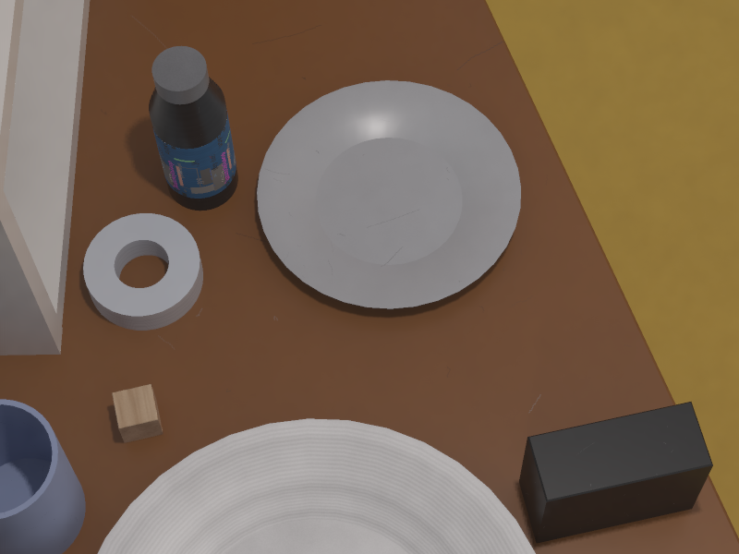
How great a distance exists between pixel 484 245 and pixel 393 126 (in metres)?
0.102

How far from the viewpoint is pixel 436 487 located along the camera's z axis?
34.59 inches

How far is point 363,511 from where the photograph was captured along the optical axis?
881mm

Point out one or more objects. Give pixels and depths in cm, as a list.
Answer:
- plate (389, 194): 97.5 cm
- box (613, 472): 82.3 cm

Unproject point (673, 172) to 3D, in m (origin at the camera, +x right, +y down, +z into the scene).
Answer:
(0.346, -0.119, 1.829)

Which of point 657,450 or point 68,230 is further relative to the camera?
point 68,230

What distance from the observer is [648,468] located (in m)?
0.824

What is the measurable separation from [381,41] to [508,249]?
6.69 inches

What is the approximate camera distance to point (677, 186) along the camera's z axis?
1.821m

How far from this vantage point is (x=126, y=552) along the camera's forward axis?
0.863 m

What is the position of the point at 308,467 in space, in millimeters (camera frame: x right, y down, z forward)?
(-33, 105, 887)

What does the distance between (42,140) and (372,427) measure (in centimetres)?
27.6

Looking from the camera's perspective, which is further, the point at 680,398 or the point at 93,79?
the point at 680,398

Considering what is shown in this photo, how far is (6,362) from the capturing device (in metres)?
0.933

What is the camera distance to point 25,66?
1008 mm

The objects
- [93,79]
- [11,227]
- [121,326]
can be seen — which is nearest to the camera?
[11,227]

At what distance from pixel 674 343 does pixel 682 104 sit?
0.308 meters

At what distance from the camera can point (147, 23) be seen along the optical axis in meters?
1.042
